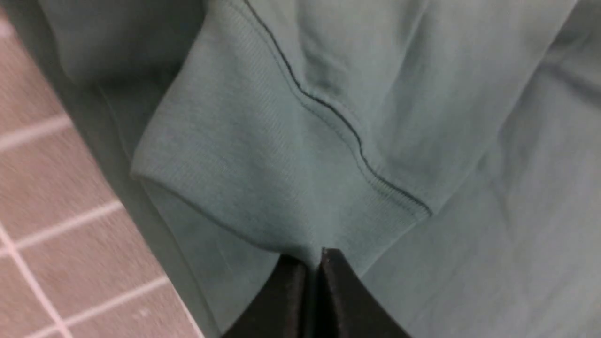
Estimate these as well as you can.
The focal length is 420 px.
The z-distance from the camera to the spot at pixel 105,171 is 0.174 meters.
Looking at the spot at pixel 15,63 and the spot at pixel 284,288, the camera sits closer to the spot at pixel 284,288.
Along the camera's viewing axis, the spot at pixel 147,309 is 0.187 meters out.
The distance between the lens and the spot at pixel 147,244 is 0.183 meters.
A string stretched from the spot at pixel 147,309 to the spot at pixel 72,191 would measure 0.060 meters.
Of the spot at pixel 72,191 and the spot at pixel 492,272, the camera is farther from the spot at pixel 492,272.
